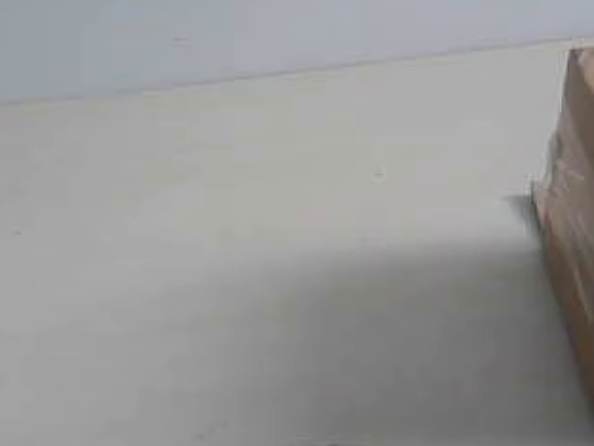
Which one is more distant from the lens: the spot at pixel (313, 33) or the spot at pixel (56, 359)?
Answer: The spot at pixel (313, 33)
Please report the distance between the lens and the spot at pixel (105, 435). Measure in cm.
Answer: 38.9 cm
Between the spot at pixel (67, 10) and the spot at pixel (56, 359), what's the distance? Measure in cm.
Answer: 30.4 cm
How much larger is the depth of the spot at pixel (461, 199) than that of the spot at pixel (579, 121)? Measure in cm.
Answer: 13.1 cm
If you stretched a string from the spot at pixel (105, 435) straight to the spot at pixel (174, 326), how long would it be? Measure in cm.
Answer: 7.3 cm
